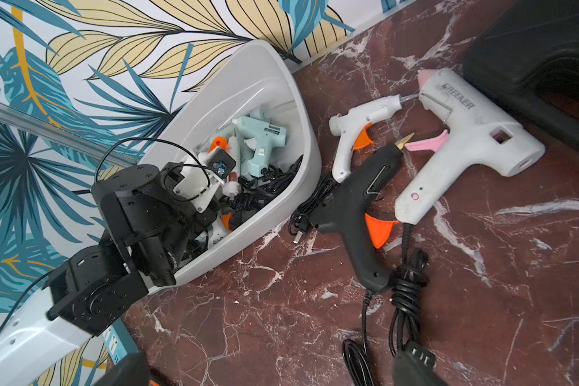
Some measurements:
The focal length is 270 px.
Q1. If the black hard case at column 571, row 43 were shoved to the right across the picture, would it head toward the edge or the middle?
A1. The edge

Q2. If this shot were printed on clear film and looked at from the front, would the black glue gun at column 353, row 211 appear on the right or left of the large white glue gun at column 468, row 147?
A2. Left

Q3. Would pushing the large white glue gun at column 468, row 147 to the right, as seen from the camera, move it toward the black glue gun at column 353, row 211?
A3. No

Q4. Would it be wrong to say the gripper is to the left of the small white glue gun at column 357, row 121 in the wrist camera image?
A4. No

